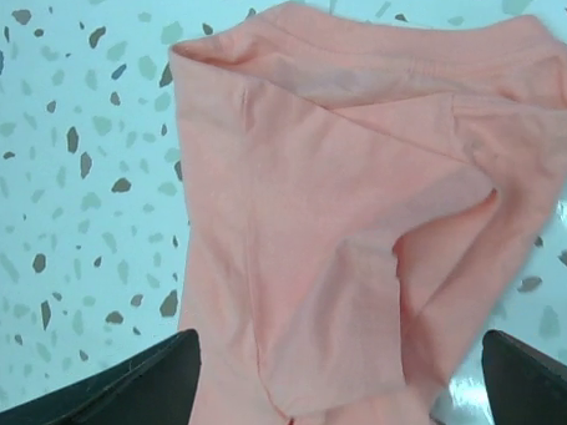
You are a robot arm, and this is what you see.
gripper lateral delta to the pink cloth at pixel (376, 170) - 2.2 centimeters to the right
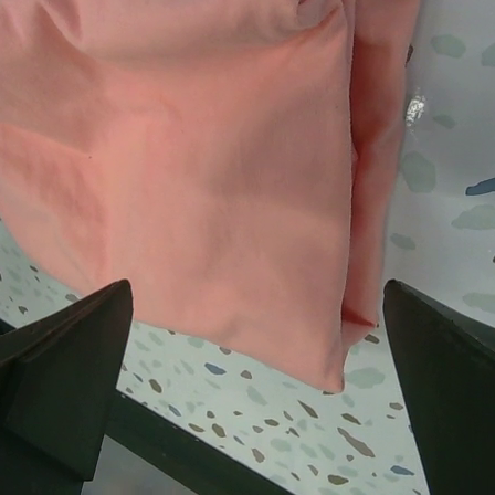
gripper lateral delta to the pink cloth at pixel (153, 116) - 4.7 centimeters to the left
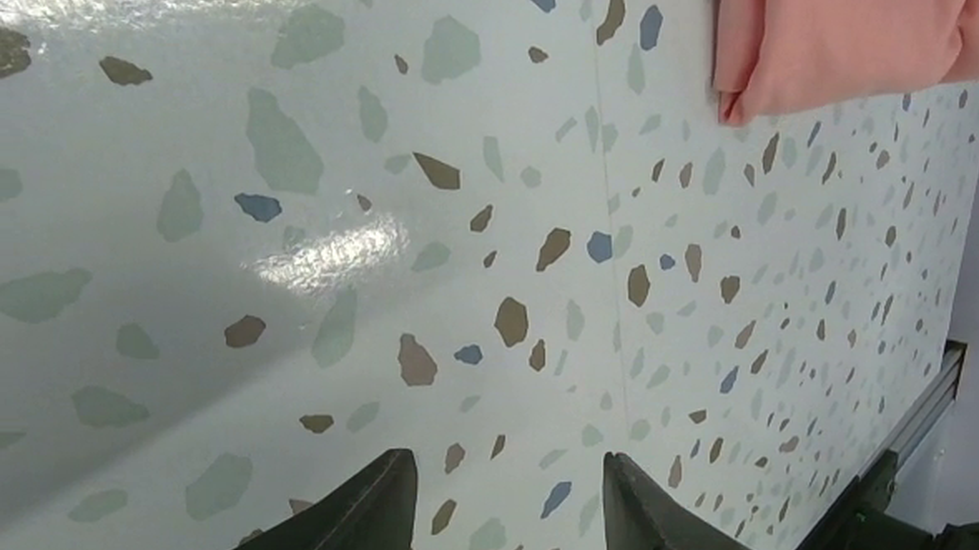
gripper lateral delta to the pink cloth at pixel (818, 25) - 11.9 centimeters to the right
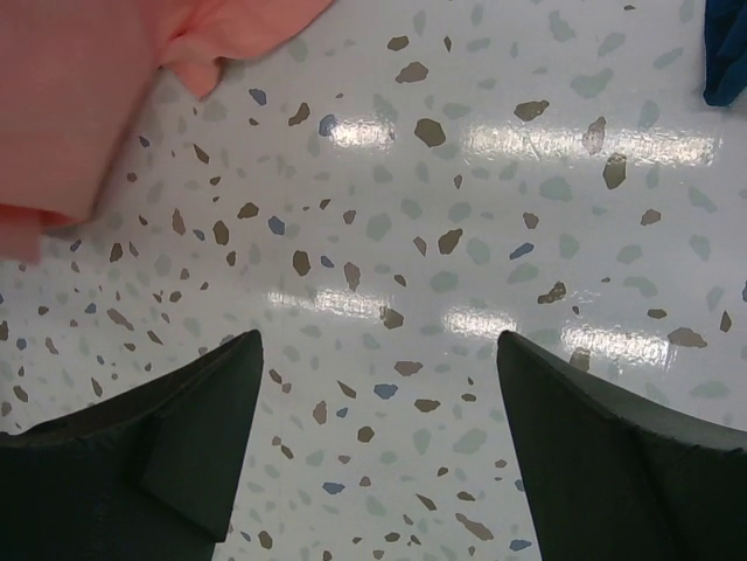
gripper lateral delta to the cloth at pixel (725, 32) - 17.6 centimeters to the right
